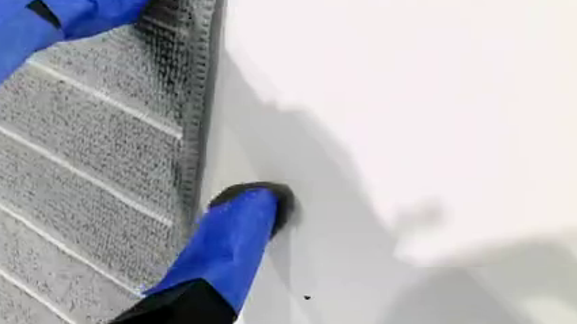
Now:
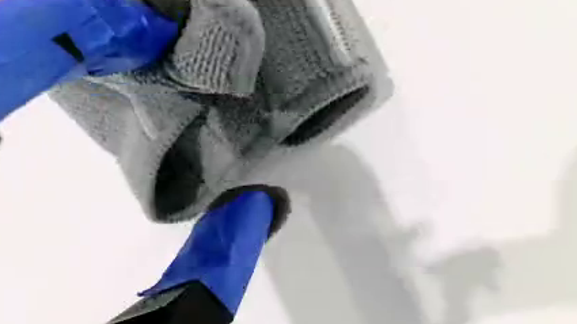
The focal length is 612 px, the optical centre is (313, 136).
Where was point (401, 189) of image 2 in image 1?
out of view
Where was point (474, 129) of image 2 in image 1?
out of view
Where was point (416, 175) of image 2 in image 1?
out of view
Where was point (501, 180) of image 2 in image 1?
out of view
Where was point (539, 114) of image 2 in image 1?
out of view
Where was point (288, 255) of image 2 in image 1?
out of view
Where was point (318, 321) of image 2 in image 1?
out of view
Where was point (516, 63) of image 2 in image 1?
out of view
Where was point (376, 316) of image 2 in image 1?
out of view
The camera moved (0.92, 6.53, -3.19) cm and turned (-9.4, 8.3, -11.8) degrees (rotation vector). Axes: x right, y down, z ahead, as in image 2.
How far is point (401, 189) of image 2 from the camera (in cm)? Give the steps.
In image 1: out of view, so can't triangulate
Depth ≈ 16.6 cm
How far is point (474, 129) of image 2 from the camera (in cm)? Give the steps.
In image 1: out of view, so can't triangulate
Depth ≈ 15.6 cm
